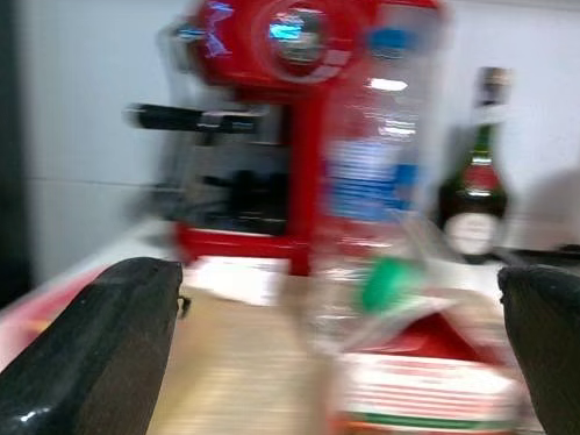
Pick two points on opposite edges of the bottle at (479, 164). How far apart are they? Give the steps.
Real size: about 23.5 cm
Opposite edges: (460, 254), (500, 68)
Size in pixels = sqrt((500 - 460)^2 + (254 - 68)^2) = 190 px
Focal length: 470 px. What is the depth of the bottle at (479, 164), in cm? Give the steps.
Depth = focal length * real size / size in pixels = 470 * 23.5 / 190 = 58.1 cm
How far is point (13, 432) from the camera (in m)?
0.053
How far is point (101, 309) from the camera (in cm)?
6.9
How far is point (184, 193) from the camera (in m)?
0.518
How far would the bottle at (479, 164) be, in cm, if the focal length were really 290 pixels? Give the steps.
Depth = focal length * real size / size in pixels = 290 * 23.5 / 190 = 35.9 cm
